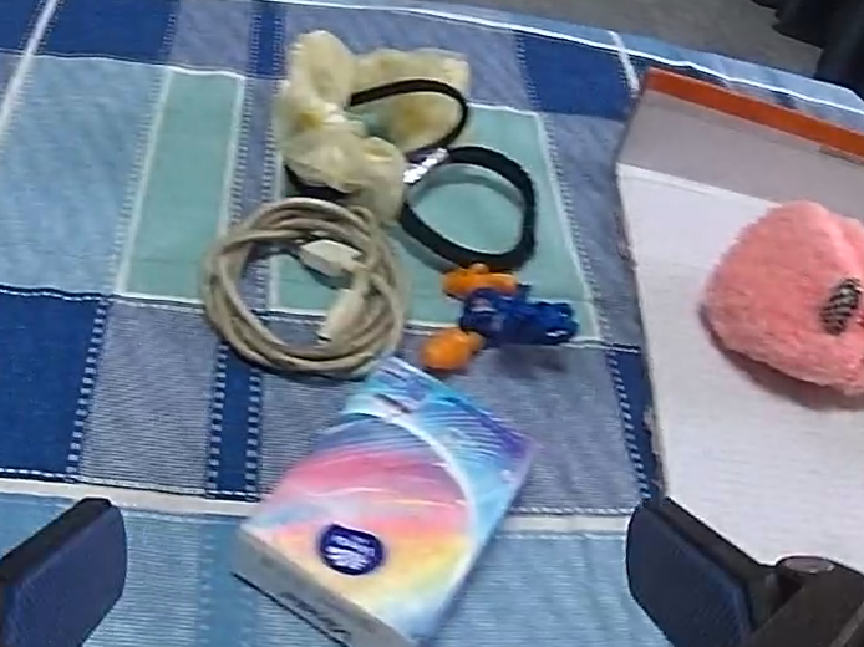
the tissue pack @ (382, 528) physical width: 2.0 inches
the cream scrunchie @ (338, 123) range from camera: 12.4 inches
true distance the cream scrunchie @ (338, 123) to the tissue pack @ (382, 528): 5.8 inches
